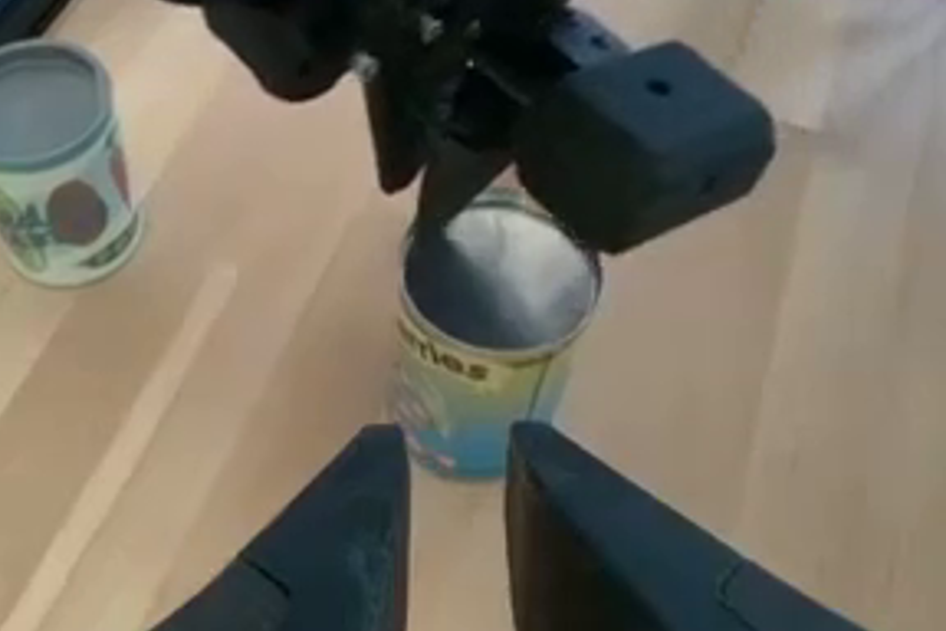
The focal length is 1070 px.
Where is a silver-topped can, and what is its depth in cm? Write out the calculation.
Pixel: (497, 277)
Edges: (398, 327), (571, 343)
Apparent size = sqrt((571 - 398)**2 + (343 - 327)**2) = 174 px
Actual size ~ 5.7 cm
Depth = focal length * actual size / apparent size = 1070 * 5.7 / 174 = 35.1 cm
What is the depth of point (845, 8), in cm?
56.6
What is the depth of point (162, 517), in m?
0.406
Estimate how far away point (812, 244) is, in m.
0.479
